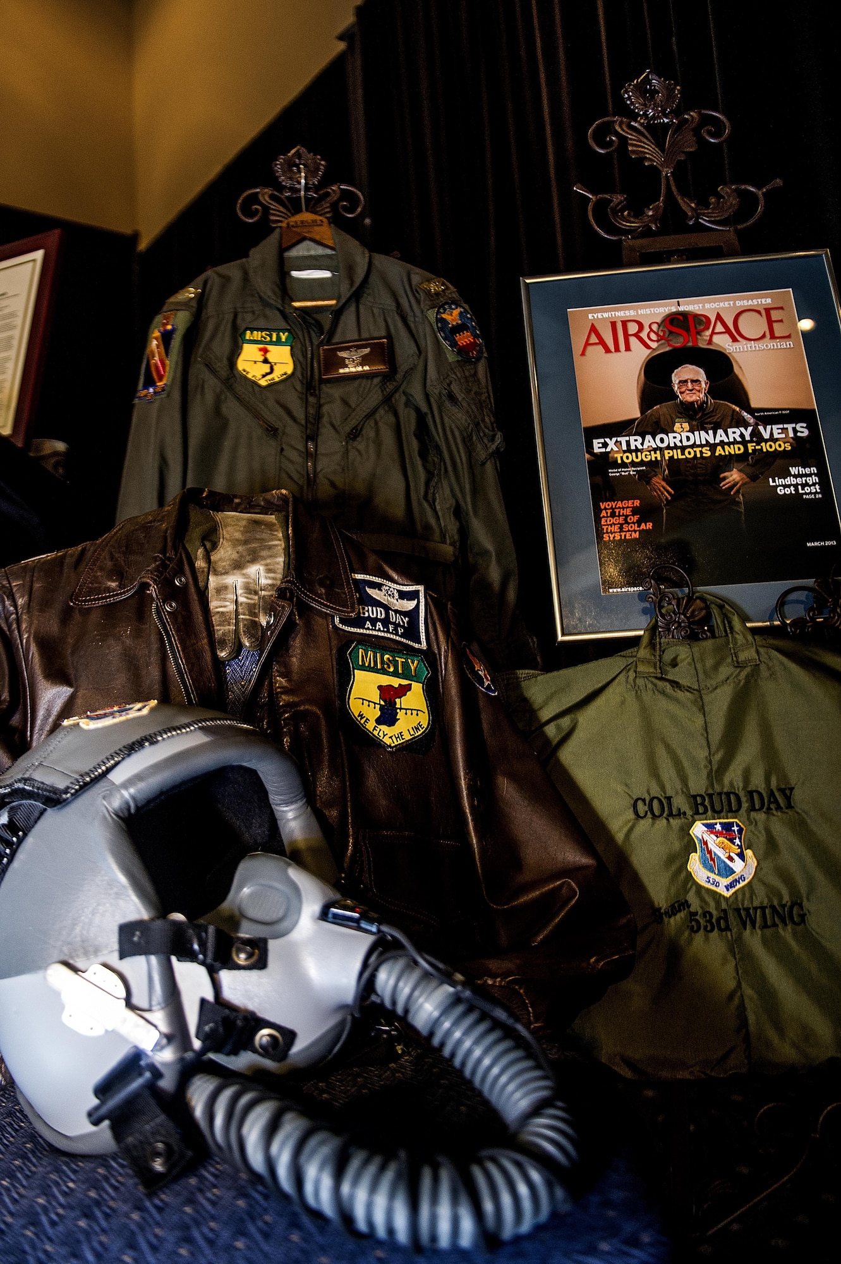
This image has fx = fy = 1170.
Tell me the distance from the viewpoint to the jacket collar @ 167,536.

Measured from the camera, the jacket collar @ 167,536 is 1.17 m away.

How much is the width of the ornate metal wall hook @ 666,159?

Width-wise, the ornate metal wall hook @ 666,159 comes in at 0.23 m.

How much distance separates the camera from the corrugated oxygen hose @ 384,1177?

The corrugated oxygen hose @ 384,1177 lies at roughly 0.73 m from the camera.

From where this photo was taken, how far away is the ornate metal wall hook @ 666,159?

The estimated depth of the ornate metal wall hook @ 666,159 from the camera is 1.61 m.

